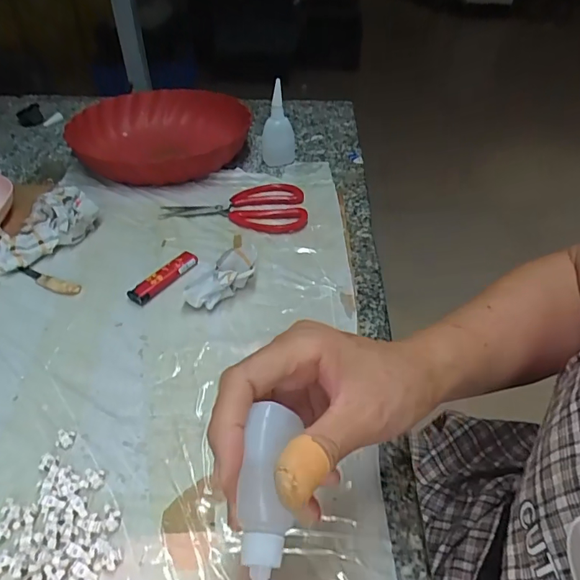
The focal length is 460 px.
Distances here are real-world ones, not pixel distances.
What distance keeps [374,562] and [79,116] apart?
0.663m

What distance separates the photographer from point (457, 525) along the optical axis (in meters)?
0.358

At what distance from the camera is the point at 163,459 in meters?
0.315

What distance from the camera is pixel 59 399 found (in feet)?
1.143

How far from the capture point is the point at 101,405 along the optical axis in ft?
1.133

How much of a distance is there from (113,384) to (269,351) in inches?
7.96

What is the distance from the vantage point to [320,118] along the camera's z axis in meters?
0.788

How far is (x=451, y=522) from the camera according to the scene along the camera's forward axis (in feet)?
1.209

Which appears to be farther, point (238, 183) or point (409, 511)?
point (238, 183)

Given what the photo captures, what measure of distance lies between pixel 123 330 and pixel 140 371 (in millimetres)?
50

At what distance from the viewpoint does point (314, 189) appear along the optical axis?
593 mm

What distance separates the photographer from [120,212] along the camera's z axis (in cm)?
54.4

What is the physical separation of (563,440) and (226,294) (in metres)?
0.282

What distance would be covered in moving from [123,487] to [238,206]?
1.096ft

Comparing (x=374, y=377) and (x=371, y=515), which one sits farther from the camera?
(x=371, y=515)

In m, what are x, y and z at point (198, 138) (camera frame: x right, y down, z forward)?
(-0.147, -0.243, 0.741)

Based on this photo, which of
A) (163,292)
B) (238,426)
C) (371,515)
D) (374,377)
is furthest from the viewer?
(163,292)

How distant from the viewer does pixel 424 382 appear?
23.3cm

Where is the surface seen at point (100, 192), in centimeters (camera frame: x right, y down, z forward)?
(-24.0, -12.3, 58.3)

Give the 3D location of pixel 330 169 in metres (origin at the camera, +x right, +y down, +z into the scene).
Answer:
(0.057, -0.169, 0.645)

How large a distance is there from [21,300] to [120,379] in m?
0.151

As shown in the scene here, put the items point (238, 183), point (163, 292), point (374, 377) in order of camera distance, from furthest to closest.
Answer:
1. point (238, 183)
2. point (163, 292)
3. point (374, 377)

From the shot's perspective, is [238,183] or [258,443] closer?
[258,443]
